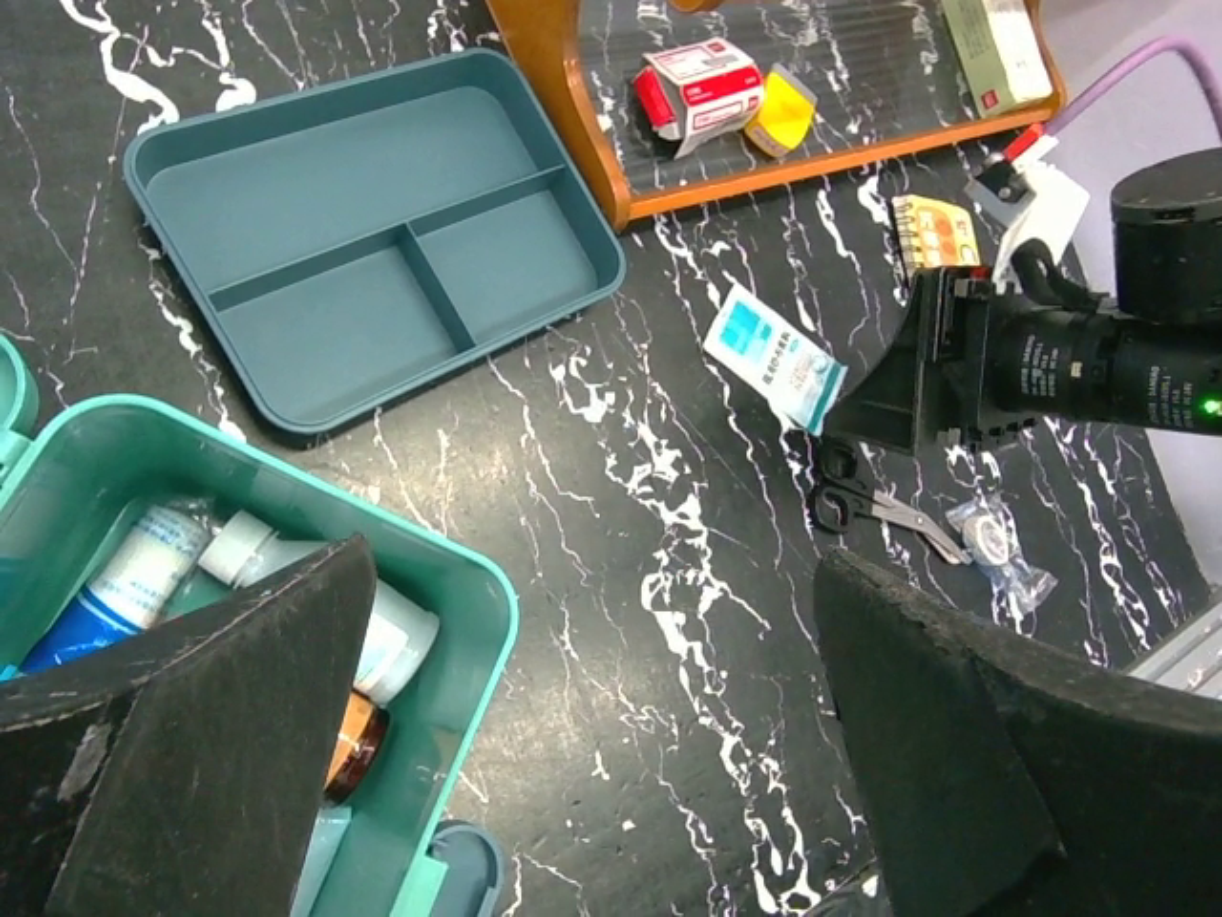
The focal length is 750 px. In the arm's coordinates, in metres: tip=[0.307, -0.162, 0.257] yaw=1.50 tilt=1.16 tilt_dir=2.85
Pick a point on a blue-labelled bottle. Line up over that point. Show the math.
Blue-labelled bottle: at (121, 602)
Spot straight below the gripper: (389, 603)
Error right in the image ~ -0.101 m
Error up in the image ~ -0.002 m
Image right, in the arm's axes = (cos(yaw), sin(yaw)) = (cos(1.50), sin(1.50)) = (0.071, 0.997)
Image up, in the arm's axes = (-sin(yaw), cos(yaw)) = (-0.997, 0.071)
Move = error right * image right + error up * image up = -0.101 * (0.071, 0.997) + (-0.002) * (-0.997, 0.071) = (-0.005, -0.101) m
New position = tip + move = (0.307, -0.162) + (-0.005, -0.101) = (0.302, -0.263) m
Distance to move = sqrt((-0.005)**2 + (-0.101)**2) = 0.101 m
Lined up before the move (within 0.02 m)? 0.101 >= 0.02, so no
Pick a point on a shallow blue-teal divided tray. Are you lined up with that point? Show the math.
Shallow blue-teal divided tray: at (371, 230)
Spot straight below the gripper: (389, 603)
Error right in the image ~ -0.019 m
Error up in the image ~ 0.183 m
Image right, in the arm's axes = (cos(yaw), sin(yaw)) = (cos(1.50), sin(1.50)) = (0.071, 0.997)
Image up, in the arm's axes = (-sin(yaw), cos(yaw)) = (-0.997, 0.071)
Move = error right * image right + error up * image up = -0.019 * (0.071, 0.997) + 0.183 * (-0.997, 0.071) = (-0.184, -0.006) m
New position = tip + move = (0.307, -0.162) + (-0.184, -0.006) = (0.123, -0.168) m
Distance to move = sqrt((-0.184)**2 + (-0.006)**2) = 0.184 m
Lined up (within 0.02 m)? 0.184 >= 0.02, so no
